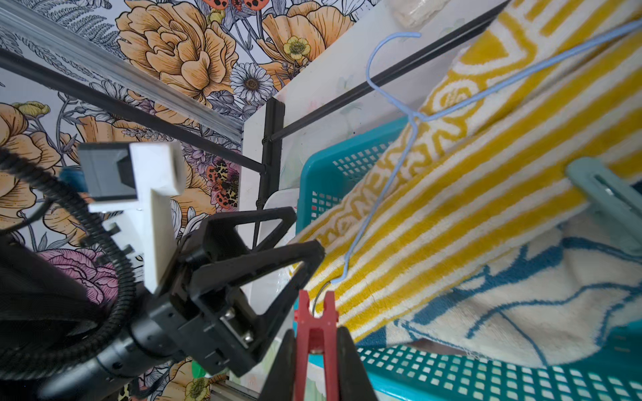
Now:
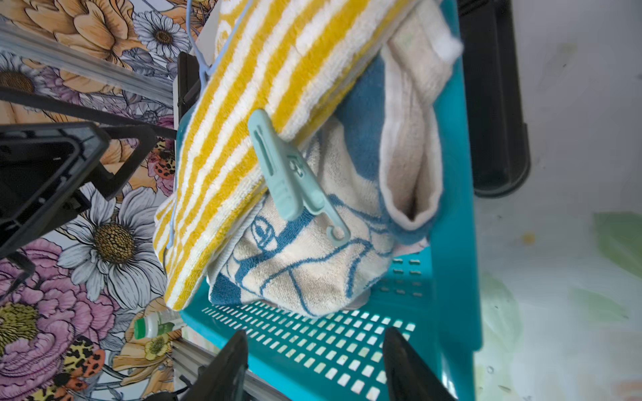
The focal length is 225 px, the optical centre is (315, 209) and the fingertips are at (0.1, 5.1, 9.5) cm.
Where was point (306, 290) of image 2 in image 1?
[533, 335]
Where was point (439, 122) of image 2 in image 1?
out of view
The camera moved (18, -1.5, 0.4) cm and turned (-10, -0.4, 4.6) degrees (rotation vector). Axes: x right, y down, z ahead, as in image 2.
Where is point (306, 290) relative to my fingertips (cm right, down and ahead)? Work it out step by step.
Same point in image 1: (533, 335)
Lens distortion: small
With the camera's turn undone = (533, 335) rotated by (10, 0.4, -4.6) degrees = (528, 272)
Parallax in x = 528 - 306 = 222 px
Pixels from centre = 528 - 315 = 213 px
Depth = (focal length * move right - pixels from centre * move ahead) / parallax = (225 * 18 - 213 * 0.4) / 222 = (4050 - 85.2) / 222 = 3964.8 / 222 = 17.9 cm
Right of the camera: about -0.7 cm
Down from the camera: about 6.0 cm
Offset = (right, down, depth) - fingertips = (-0.7, 6.0, 17.9) - (0.1, 5.1, 9.5) = (-0.8, 0.9, 8.4) cm
Is that point where the fingertips would close? no
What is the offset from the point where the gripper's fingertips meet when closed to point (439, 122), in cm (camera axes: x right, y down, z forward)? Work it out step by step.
Same point in image 1: out of view, so can't triangulate
Depth: about 9.2 cm
Right of the camera: about 5.1 cm
Down from the camera: about -3.3 cm
Offset = (right, down, depth) - fingertips = (5.1, -3.3, 9.2) - (0.1, 5.1, 9.5) = (5.0, -8.4, -0.3) cm
Is that point where the fingertips would close? no
